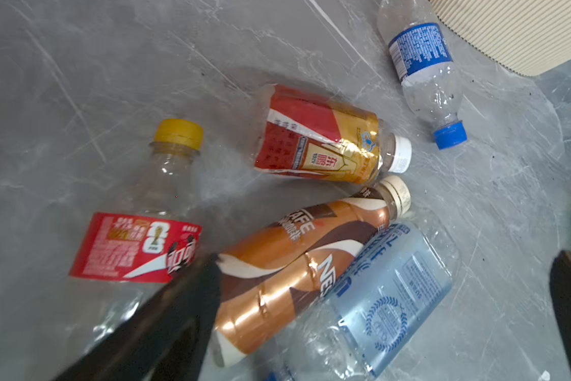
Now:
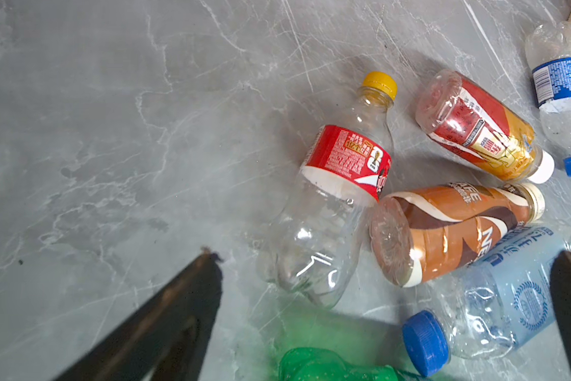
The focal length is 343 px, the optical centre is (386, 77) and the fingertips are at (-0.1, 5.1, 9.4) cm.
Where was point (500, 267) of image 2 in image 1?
[347, 294]
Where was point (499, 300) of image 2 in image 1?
[348, 333]
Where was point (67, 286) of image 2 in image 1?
out of view
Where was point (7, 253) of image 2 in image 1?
out of view
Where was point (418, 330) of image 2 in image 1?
out of view
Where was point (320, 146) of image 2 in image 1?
[85, 243]
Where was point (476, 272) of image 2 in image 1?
[321, 311]
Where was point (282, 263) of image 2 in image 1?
out of view
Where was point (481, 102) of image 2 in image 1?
[299, 117]
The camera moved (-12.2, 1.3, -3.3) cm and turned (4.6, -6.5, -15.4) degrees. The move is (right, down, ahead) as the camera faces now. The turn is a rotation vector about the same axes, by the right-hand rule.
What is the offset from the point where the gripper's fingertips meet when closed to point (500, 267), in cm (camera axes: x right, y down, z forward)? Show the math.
Same point in image 1: (347, 294)
Lens distortion: small
Without the rotation = (347, 294) rotated by (-4.6, 6.5, 15.4) degrees = (323, 316)
Shift in x = 323 - 500 = -177 px
Pixels from centre = 323 - 386 = -63 px
Depth = (focal length × move right - pixels from centre × move ahead) / shift = (343 × (-12.2) - (-63) × (-3.3)) / (-177) = (-4184.6 - 207.9) / (-177) = -4392.5 / (-177) = 24.8 cm
Right of the camera ≈ 8.2 cm
Down from the camera ≈ 12.9 cm
Offset = (right, down, depth) - fingertips = (8.2, 12.9, 24.8) - (-0.1, 5.1, 9.4) = (8.3, 7.8, 15.4) cm
Would closing now pinch that exact spot? no
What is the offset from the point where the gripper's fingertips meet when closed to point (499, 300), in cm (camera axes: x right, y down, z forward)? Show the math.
Same point in image 1: (348, 333)
Lens distortion: small
Without the rotation = (348, 333) rotated by (-4.6, 6.5, 15.4) degrees = (312, 358)
Shift in x = 312 - 499 = -187 px
Pixels from centre = 312 - 386 = -74 px
Depth = (focal length × move right - pixels from centre × move ahead) / shift = (343 × (-12.2) - (-74) × (-3.3)) / (-187) = (-4184.6 - 244.2) / (-187) = -4428.8 / (-187) = 23.7 cm
Right of the camera ≈ 7.8 cm
Down from the camera ≈ 14.5 cm
Offset = (right, down, depth) - fingertips = (7.8, 14.5, 23.7) - (-0.1, 5.1, 9.4) = (7.9, 9.4, 14.3) cm
Would closing now pinch that exact spot? no
